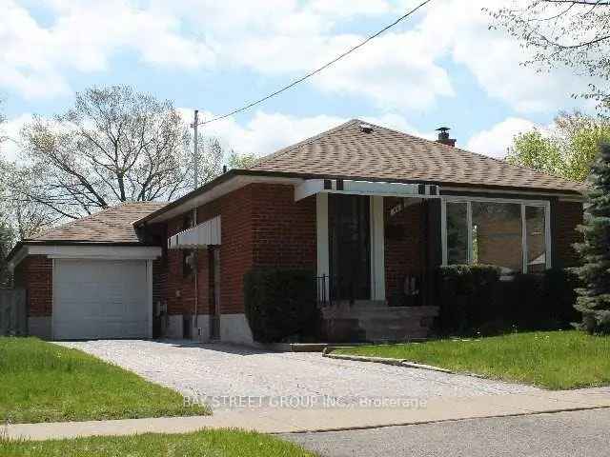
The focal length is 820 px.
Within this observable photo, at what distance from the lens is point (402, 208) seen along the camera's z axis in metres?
18.2

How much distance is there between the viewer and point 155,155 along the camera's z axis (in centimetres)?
4684

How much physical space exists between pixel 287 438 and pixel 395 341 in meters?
9.63

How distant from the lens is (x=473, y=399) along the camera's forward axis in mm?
9391

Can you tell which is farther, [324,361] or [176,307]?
[176,307]

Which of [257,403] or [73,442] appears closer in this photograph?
[73,442]

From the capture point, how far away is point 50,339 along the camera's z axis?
2331 cm

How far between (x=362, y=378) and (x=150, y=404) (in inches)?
137

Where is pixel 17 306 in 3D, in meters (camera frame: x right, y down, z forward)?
(-8.50, 2.30, 24.25)

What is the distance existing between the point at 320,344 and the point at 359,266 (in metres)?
2.79

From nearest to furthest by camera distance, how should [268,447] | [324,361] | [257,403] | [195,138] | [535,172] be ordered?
1. [268,447]
2. [257,403]
3. [324,361]
4. [535,172]
5. [195,138]

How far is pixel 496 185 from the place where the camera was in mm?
18406

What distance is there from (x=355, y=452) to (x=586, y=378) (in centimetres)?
517

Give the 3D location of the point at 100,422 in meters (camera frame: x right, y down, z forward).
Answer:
(-1.98, 1.88, 7.95)

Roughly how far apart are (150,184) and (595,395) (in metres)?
39.7

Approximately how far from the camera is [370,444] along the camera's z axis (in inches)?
274

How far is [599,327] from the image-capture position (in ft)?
48.7

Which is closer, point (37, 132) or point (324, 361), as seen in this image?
point (324, 361)

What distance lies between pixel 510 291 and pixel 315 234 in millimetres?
4595

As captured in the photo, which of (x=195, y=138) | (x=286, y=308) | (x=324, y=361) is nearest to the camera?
(x=324, y=361)

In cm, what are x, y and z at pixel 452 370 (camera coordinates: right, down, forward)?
(209, 202, 1163)

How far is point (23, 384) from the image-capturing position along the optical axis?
32.6 ft

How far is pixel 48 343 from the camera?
18.4 m
